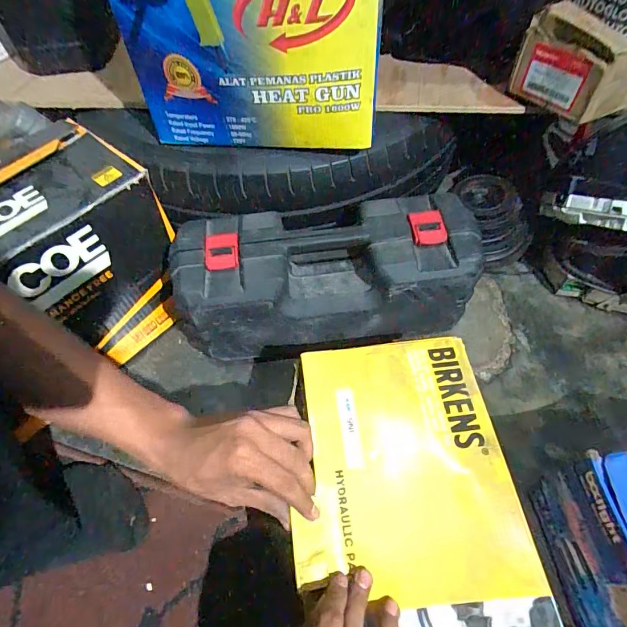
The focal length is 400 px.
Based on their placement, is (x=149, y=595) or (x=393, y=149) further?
(x=393, y=149)

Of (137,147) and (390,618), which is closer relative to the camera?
(390,618)

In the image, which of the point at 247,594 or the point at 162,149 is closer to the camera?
the point at 247,594

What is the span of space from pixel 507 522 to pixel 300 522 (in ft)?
0.561

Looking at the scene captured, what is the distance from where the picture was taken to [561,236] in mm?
519

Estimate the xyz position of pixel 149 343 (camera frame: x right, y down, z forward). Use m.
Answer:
(-0.235, 0.043, 0.573)

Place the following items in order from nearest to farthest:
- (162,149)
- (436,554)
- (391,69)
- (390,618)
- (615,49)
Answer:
1. (390,618)
2. (436,554)
3. (615,49)
4. (162,149)
5. (391,69)

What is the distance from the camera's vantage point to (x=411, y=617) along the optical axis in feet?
1.031

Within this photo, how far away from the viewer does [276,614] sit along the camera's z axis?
0.405m

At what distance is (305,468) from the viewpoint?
13.26 inches

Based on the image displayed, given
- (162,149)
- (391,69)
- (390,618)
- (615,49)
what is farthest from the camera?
(391,69)

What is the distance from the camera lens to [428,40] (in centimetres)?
54.8

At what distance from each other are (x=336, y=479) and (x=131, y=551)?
0.247 metres

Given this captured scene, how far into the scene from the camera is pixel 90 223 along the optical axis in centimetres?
40.7

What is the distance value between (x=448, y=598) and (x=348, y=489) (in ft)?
0.359

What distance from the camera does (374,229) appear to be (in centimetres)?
45.4

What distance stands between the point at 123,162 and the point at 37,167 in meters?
0.100

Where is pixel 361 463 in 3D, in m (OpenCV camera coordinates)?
(0.043, 0.136, 0.365)

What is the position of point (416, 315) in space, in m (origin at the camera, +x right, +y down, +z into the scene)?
(0.126, 0.002, 0.488)

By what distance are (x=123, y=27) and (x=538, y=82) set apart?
17.47 inches

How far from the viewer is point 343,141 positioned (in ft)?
1.473

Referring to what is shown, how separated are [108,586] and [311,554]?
241 millimetres

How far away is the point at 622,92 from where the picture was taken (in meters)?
0.438
